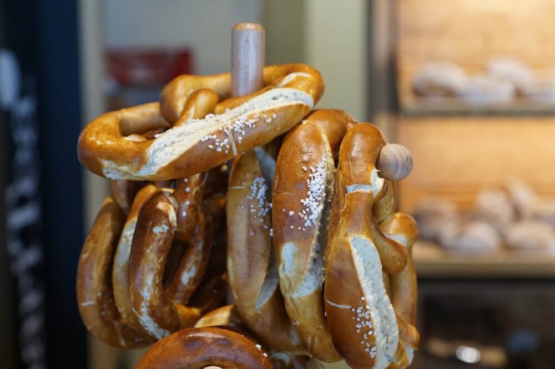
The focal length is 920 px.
Operator: How long is the pretzel knot at x=199, y=134 at its longest point? Round it.
Robot: 16 centimeters
Operator: Find the distance between the pretzel knot at x=199, y=134 and the golden brown pretzel at x=307, y=222. Round it.
Robot: 8 centimeters
Operator: Tell me how long the golden brown pretzel at x=307, y=222 is, end to end. Round it.
Robot: 14 centimeters
Operator: camera to the pretzel knot at x=199, y=134 distance pls
Round it.
Robot: 56 centimeters
